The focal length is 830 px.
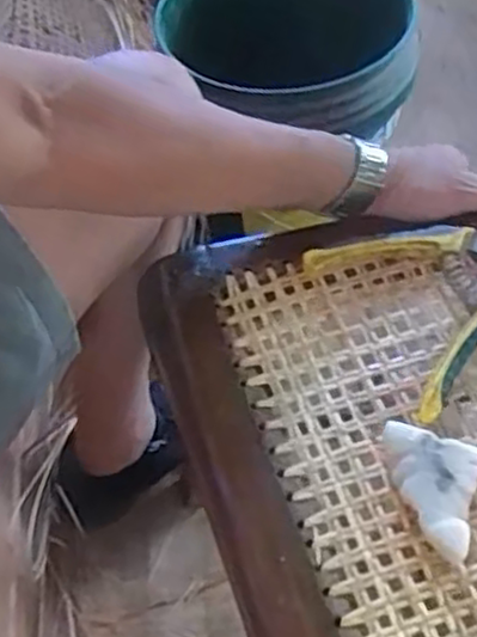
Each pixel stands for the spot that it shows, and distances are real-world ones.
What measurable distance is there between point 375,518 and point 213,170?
0.738 feet

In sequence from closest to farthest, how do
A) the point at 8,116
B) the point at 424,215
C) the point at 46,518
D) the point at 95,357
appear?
1. the point at 8,116
2. the point at 424,215
3. the point at 95,357
4. the point at 46,518

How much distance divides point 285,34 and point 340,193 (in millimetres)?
428

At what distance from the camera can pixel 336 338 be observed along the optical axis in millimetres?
537

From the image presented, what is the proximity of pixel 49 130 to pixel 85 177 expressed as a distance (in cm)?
3.3

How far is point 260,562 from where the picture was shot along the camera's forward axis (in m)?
0.47

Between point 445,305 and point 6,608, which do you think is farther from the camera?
point 6,608

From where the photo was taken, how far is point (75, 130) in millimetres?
449

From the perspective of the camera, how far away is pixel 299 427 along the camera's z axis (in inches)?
20.08

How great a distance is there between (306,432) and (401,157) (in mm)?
214

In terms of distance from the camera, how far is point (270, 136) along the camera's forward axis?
20.49 inches

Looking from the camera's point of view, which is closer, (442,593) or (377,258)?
(442,593)

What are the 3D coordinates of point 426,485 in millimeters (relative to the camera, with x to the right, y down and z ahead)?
(106, 94, 465)

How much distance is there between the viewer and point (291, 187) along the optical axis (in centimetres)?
53.7

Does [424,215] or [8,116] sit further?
[424,215]

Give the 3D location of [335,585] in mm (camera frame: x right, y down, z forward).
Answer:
(54, 148, 462)

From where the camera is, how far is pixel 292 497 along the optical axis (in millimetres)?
486

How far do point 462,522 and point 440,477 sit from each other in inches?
1.06

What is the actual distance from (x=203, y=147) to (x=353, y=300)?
0.15 metres

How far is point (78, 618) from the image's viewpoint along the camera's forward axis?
2.844ft

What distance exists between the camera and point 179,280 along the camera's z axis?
22.43 inches

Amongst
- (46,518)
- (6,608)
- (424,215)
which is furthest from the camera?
(46,518)

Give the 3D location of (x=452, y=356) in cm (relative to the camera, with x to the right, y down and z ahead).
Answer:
(13.3, 2.4, 51.3)
